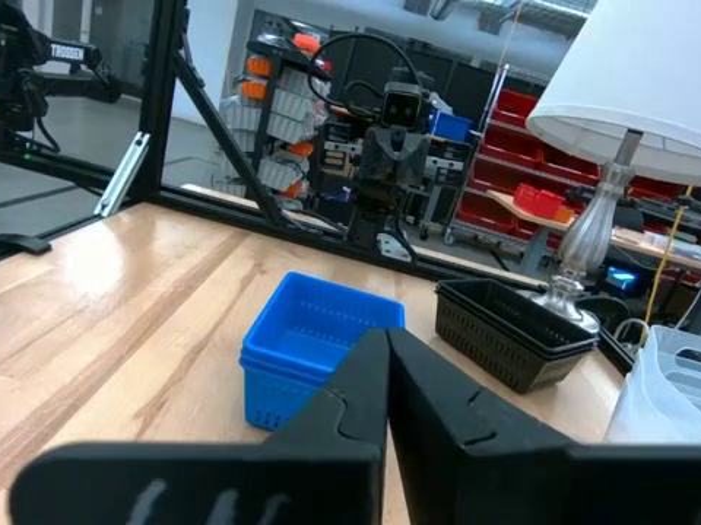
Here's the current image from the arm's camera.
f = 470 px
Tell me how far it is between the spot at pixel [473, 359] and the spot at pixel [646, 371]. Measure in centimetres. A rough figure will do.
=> approximately 18 cm
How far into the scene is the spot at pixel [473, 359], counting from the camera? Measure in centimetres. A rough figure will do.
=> approximately 53 cm
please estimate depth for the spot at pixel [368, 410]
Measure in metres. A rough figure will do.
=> approximately 0.07 m
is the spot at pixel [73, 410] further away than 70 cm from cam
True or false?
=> false
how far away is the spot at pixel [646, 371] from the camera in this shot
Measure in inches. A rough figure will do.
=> approximately 15 in
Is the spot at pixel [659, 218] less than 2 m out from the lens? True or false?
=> false
